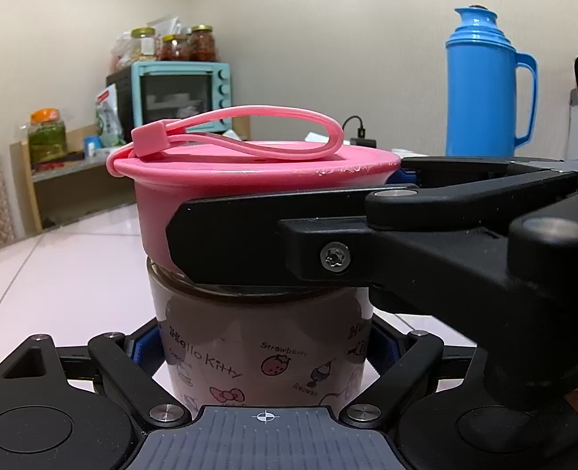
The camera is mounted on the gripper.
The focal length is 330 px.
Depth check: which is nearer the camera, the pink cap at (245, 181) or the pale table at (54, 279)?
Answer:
pink cap
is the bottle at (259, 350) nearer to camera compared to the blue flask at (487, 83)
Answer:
Yes
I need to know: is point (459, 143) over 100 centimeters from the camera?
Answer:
No
